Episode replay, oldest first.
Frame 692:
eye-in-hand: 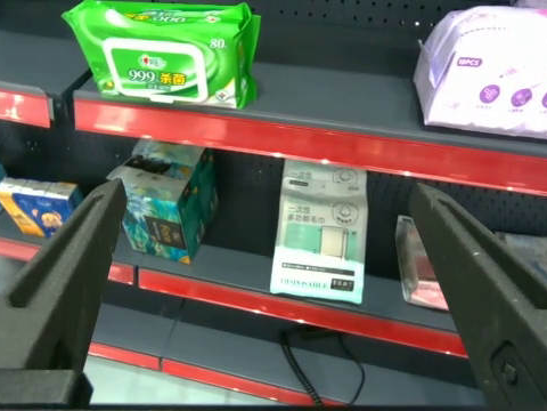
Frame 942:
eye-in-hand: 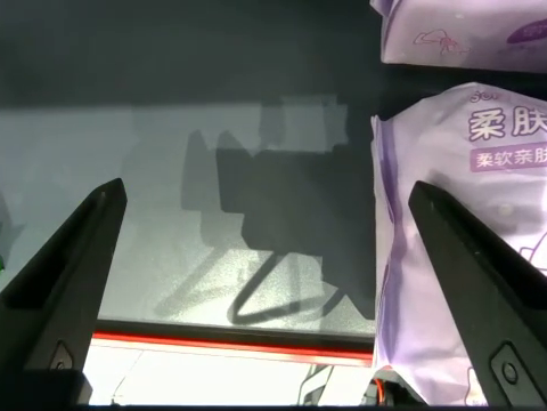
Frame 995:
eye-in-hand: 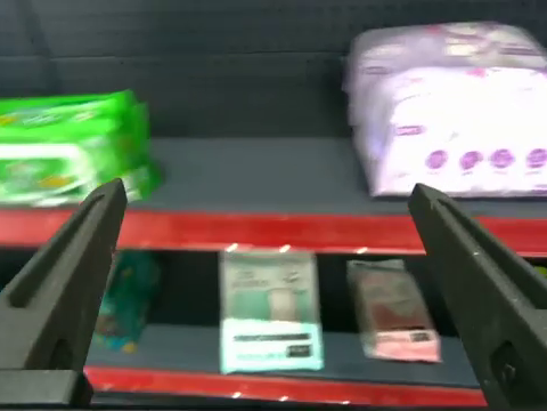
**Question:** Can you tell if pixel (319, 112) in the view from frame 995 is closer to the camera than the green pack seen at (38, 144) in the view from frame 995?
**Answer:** no

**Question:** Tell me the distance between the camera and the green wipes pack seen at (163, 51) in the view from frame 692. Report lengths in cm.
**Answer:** approx. 38.7 centimeters

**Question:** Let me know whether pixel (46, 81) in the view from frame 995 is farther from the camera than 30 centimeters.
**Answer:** yes

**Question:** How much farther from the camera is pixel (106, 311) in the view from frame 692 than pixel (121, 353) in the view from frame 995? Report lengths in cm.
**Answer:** 33.6 centimeters

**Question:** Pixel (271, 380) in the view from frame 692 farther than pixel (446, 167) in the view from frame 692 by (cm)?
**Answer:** approx. 48.9 centimeters

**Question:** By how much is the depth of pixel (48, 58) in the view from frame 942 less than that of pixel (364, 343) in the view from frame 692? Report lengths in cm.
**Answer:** 79.1 centimeters

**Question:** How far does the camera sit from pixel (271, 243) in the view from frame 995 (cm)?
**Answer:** approx. 38.9 centimeters

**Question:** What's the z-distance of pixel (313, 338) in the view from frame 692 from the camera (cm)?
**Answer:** approx. 102.0 centimeters

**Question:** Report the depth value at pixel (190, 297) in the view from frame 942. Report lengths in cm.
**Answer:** approx. 21.1 centimeters

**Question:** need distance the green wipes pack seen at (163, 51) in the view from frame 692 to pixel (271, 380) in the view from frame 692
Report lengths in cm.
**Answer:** approx. 81.4 centimeters

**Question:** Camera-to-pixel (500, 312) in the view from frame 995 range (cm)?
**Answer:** approx. 8.9 centimeters

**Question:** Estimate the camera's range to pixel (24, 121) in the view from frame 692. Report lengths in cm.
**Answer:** approx. 45.6 centimeters

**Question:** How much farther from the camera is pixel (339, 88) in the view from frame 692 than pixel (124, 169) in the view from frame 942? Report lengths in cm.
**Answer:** 28.0 centimeters

